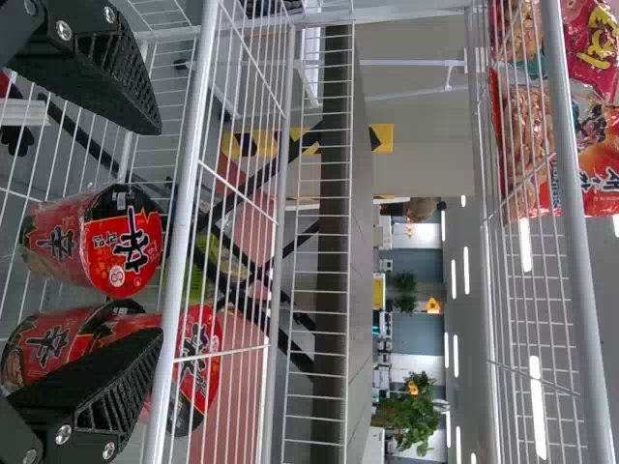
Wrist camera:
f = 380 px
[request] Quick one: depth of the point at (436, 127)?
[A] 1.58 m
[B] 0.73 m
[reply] A
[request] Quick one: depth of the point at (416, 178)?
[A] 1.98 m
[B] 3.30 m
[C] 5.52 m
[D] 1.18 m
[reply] A
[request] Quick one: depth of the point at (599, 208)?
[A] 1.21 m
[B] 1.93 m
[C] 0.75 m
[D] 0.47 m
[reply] D
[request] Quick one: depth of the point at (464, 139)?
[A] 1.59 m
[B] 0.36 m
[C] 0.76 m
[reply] A
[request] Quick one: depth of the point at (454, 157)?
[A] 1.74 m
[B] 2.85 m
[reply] A
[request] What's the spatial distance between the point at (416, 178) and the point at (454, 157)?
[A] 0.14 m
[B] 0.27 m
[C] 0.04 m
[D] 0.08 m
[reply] B
